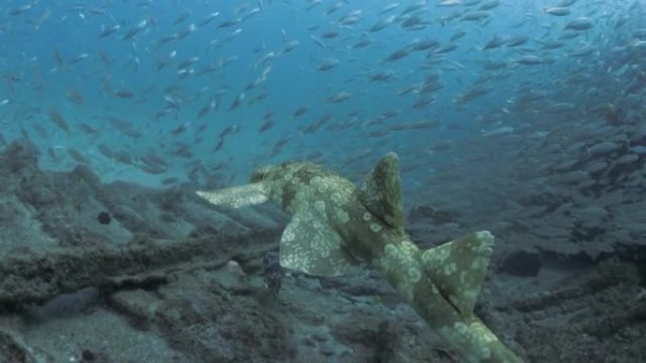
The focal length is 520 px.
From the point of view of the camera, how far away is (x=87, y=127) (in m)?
17.8

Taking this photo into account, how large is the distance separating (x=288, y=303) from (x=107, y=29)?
16.6m

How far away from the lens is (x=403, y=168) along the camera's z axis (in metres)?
14.9

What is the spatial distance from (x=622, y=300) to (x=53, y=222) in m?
7.59

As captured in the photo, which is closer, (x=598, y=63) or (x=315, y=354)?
(x=315, y=354)

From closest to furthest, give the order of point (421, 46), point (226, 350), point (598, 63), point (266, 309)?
point (226, 350), point (266, 309), point (421, 46), point (598, 63)

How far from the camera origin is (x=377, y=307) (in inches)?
252

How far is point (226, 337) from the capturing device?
4.54 m

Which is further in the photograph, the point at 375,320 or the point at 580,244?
the point at 580,244

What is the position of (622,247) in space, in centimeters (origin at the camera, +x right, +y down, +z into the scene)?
(496, 109, 863)

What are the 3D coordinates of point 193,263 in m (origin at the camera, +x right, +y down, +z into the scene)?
(-1.48, 0.94, 5.96)

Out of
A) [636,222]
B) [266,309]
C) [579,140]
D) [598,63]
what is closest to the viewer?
[266,309]

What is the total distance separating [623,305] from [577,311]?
77cm

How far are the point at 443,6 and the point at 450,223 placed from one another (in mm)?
9872

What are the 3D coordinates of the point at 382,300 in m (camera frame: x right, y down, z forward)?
(0.73, 1.48, 6.49)

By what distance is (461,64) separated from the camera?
19.8m

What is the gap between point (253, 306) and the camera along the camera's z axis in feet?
16.9

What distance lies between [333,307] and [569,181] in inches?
240

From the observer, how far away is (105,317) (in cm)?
459

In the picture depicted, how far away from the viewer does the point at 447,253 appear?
350 centimetres

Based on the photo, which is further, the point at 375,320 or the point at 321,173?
the point at 375,320

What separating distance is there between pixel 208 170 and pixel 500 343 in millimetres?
16613

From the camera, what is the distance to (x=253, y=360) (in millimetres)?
4344
